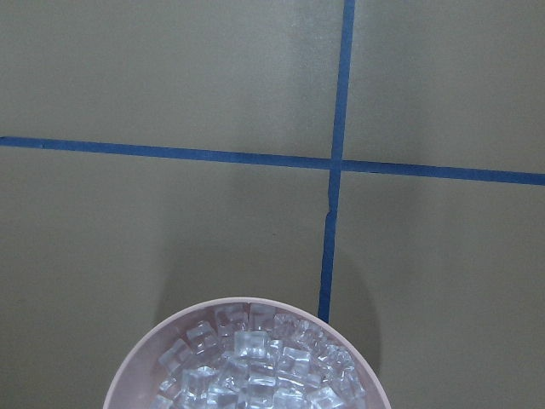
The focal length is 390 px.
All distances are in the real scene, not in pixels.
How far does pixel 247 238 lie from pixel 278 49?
0.18 m

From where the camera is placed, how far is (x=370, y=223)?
14.04 inches

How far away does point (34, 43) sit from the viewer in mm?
398

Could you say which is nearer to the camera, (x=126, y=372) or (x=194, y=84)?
(x=126, y=372)

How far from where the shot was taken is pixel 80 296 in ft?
1.24

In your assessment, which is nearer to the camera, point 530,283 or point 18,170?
point 530,283

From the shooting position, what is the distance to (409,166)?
0.36 m

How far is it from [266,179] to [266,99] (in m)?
0.08

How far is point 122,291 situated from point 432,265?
0.941 ft

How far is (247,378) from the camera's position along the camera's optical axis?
295 millimetres

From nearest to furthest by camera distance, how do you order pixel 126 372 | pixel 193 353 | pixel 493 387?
pixel 126 372, pixel 193 353, pixel 493 387

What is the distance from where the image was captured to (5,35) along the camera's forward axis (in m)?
0.40

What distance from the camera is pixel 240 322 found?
0.30 m

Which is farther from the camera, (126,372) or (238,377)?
(238,377)

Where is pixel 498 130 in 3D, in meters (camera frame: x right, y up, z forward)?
(0.201, 0.065, 0.352)

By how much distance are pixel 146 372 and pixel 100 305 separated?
0.10 meters

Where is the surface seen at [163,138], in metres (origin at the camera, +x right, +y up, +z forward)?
(-0.106, 0.062, 0.379)

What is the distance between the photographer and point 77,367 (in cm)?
37.3

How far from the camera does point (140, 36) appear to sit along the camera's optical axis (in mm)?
388

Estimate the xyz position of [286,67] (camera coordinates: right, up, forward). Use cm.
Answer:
(1.2, 12.8, 37.2)

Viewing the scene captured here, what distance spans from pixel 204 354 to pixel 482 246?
25.5 cm

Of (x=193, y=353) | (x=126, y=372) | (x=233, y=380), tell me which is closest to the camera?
(x=126, y=372)

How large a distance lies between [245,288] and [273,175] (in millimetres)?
108
